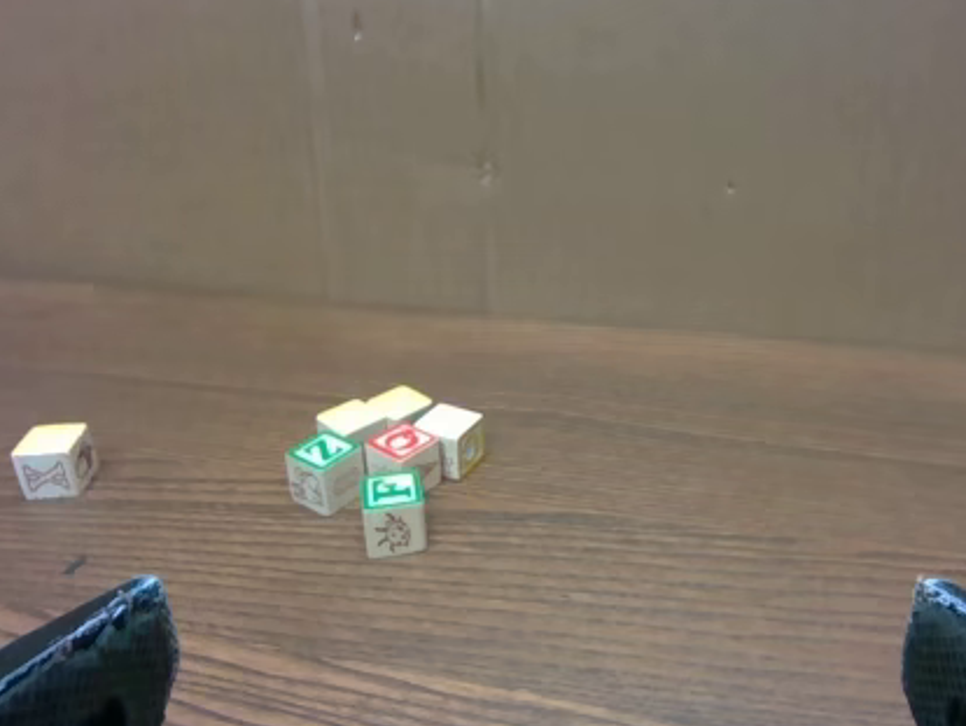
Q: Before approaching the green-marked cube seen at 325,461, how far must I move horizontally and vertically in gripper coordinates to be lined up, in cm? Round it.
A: Move 11 cm to the left and 15 cm down.
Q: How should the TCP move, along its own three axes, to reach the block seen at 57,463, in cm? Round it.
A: The TCP reaches the block seen at 57,463 after a tool-frame translation of 27 cm to the left, 16 cm down and 28 cm forward.
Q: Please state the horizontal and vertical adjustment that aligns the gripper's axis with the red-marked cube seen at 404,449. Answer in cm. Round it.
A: In the gripper's own frame, pointing the fingers straight at the red-marked cube seen at 404,449 calls for a shift of 7 cm to the left and 15 cm down.
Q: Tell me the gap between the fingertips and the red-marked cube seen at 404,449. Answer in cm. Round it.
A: My estimate: 33 cm.
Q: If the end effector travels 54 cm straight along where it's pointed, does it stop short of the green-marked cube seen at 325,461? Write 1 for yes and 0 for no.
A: 0
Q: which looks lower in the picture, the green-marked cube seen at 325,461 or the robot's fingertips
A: In the picture, the robot's fingertips appear lower than the green-marked cube seen at 325,461.
